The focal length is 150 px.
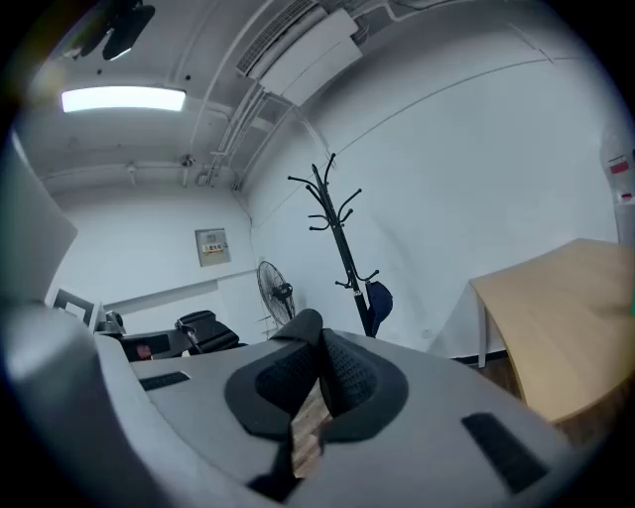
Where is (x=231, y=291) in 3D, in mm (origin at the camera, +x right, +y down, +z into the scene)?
(-1402, 556, 2152)

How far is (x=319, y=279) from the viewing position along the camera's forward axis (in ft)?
5.823

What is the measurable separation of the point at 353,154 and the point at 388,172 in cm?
39.6

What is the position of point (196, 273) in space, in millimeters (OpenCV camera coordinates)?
(-1821, 254, 1853)

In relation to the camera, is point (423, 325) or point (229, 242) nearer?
point (423, 325)

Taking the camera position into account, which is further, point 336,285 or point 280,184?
point 280,184

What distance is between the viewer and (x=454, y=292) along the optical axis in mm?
925

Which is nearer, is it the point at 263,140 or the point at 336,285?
the point at 336,285

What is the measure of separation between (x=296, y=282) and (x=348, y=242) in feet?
3.273

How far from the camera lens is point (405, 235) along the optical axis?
3.670ft

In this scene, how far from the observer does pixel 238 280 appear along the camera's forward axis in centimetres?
226.1

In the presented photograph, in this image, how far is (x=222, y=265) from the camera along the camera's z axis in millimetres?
2133

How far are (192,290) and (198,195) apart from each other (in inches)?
61.36

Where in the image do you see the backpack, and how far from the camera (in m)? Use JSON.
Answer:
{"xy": [377, 299], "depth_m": 0.759}

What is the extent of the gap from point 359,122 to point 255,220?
2127mm

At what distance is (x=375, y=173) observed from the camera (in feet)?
3.844

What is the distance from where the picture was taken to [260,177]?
221.5 cm

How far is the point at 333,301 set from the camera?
5.573 feet

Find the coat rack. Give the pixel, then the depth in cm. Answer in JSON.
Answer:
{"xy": [337, 233], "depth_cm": 82.1}
